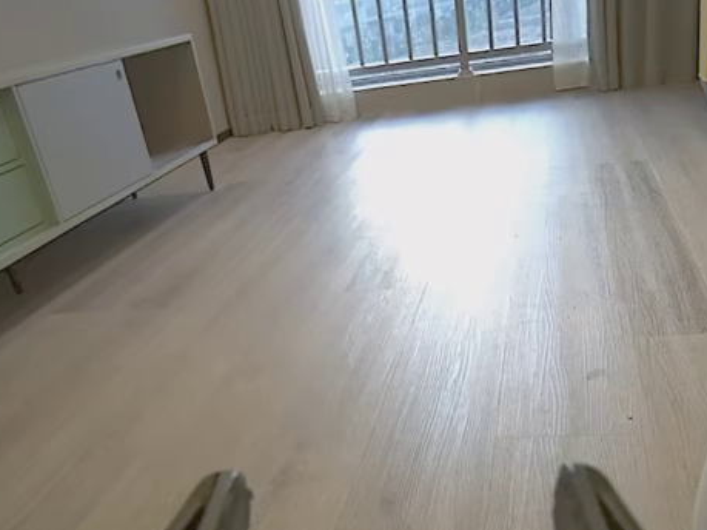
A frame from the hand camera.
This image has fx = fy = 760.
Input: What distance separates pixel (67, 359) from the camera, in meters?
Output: Maybe 1.548 m.
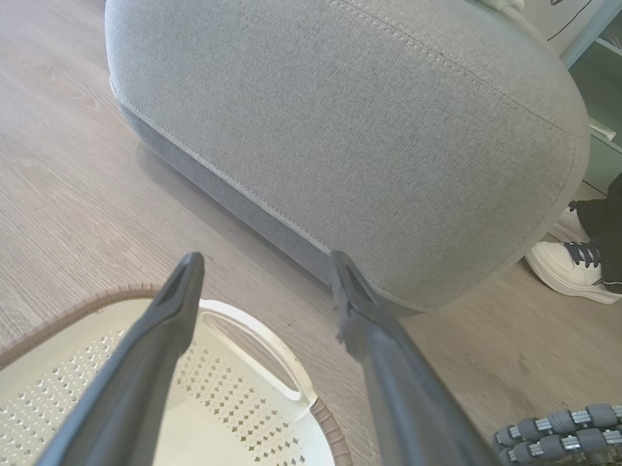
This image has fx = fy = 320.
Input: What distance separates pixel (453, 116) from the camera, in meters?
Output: Maybe 0.259 m.
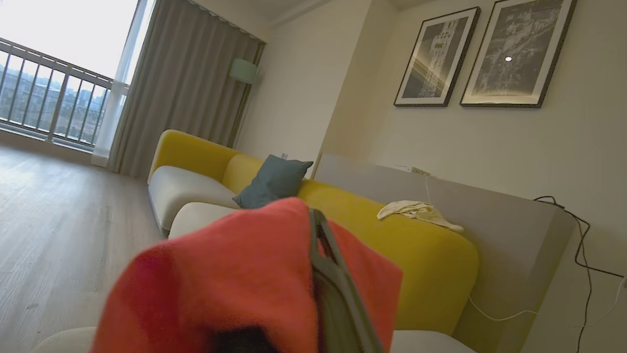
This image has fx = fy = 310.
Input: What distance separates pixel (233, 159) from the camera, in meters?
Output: Maybe 2.875 m.
